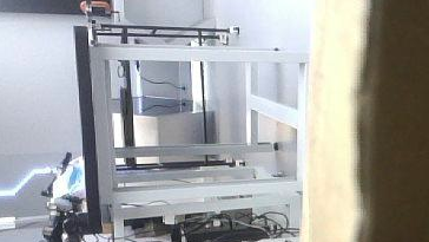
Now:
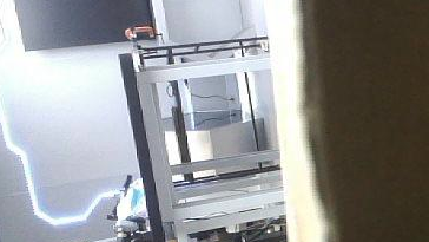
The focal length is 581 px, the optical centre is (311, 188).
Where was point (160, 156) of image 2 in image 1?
[105, 137]
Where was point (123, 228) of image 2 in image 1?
[57, 206]
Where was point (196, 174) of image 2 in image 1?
[138, 159]
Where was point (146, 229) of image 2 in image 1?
[81, 210]
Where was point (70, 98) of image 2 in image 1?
[12, 66]
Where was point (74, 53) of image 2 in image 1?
[22, 20]
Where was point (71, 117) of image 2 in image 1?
[11, 86]
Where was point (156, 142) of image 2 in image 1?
[102, 121]
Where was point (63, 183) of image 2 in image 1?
out of view
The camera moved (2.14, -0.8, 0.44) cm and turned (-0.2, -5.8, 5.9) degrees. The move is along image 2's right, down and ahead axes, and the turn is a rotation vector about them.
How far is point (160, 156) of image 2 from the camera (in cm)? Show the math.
In image 1: (105, 137)
Lens distortion: small
Without the rotation = (105, 137) rotated by (0.2, 5.8, -5.9) degrees = (165, 154)
Shift in x = 165 - 160 = 5 px, too small to triangulate
Depth ≈ 252.0 cm
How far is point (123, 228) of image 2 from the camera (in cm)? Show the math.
In image 1: (57, 206)
Lens distortion: small
Without the rotation = (57, 206) rotated by (0.2, 5.8, -5.9) degrees = (127, 225)
Shift in x = 127 - 123 = 4 px, too small to triangulate
Depth ≈ 271.2 cm
